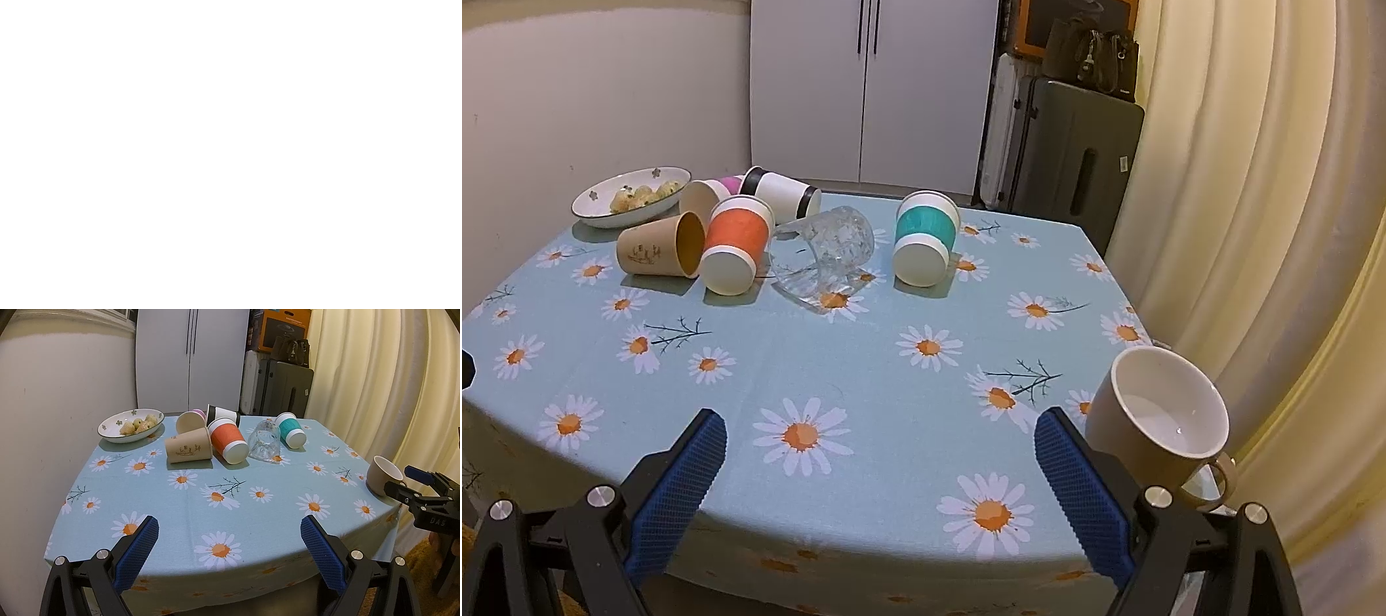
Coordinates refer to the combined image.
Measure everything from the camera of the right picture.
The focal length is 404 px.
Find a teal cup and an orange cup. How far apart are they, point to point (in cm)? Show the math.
Teal cup: at (923, 246), depth ≈ 38.3 cm
Orange cup: at (736, 254), depth ≈ 35.3 cm
Gap across the image ≈ 17.3 cm
Depth gap = 38.3 - 35.3 = 3.0 cm
Straight-line distance = √(gap across the image² + depth gap²) = √(17.3² + 3.0²) = 17.6 cm
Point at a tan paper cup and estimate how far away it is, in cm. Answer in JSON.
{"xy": [660, 255], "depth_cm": 36.4}
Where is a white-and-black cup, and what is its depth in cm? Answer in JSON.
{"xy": [780, 193], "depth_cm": 47.2}
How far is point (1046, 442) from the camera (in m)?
0.102
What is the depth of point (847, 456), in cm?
24.8
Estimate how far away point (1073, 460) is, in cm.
8.4
